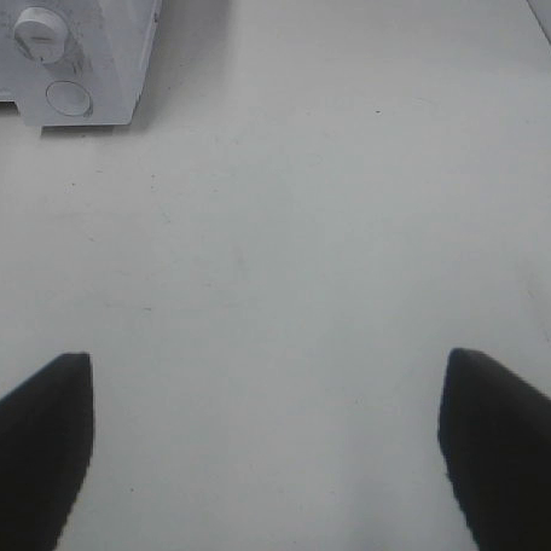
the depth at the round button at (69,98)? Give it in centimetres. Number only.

49.9

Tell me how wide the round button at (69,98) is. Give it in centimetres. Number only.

3.6

